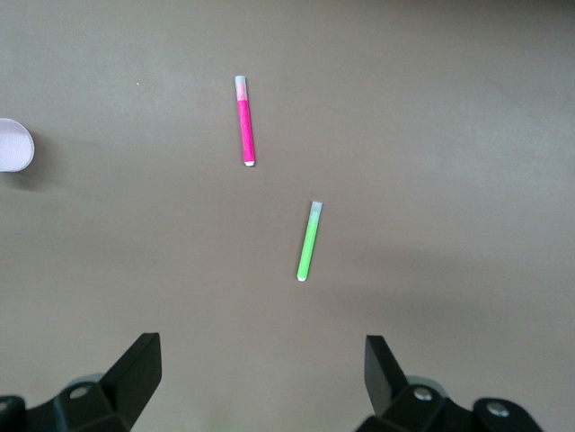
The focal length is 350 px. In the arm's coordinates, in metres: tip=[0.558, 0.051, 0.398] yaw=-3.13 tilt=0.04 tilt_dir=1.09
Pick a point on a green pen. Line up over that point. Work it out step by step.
Green pen: at (310, 241)
Where the gripper would land: (285, 217)
Error right in the picture: about 0.040 m
Error up in the picture: about -0.038 m
Picture right, in the arm's axes = (cos(yaw), sin(yaw)) = (cos(-3.13), sin(-3.13)) = (-1.000, -0.012)
Picture up, in the arm's axes = (-sin(yaw), cos(yaw)) = (0.012, -1.000)
Move = error right * picture right + error up * picture up = 0.040 * (-1.000, -0.012) + (-0.038) * (0.012, -1.000) = (-0.040, 0.038) m
New position = tip + move = (0.558, 0.051) + (-0.040, 0.038) = (0.518, 0.089) m
Distance to move = sqrt((-0.040)^2 + 0.038^2) = 0.055 m
Lined up to begin with (within 0.02 m)? 0.055 >= 0.02, so no
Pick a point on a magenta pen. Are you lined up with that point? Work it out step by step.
Magenta pen: at (245, 122)
Where the gripper would land: (285, 217)
Error right in the picture: about -0.057 m
Error up in the picture: about 0.148 m
Picture right, in the arm's axes = (cos(yaw), sin(yaw)) = (cos(-3.13), sin(-3.13)) = (-1.000, -0.012)
Picture up, in the arm's axes = (-sin(yaw), cos(yaw)) = (0.012, -1.000)
Move = error right * picture right + error up * picture up = -0.057 * (-1.000, -0.012) + 0.148 * (0.012, -1.000) = (0.059, -0.147) m
New position = tip + move = (0.558, 0.051) + (0.059, -0.147) = (0.617, -0.096) m
Distance to move = sqrt(0.059^2 + (-0.147)^2) = 0.158 m
Lined up (within 0.02 m)? 0.158 >= 0.02, so no
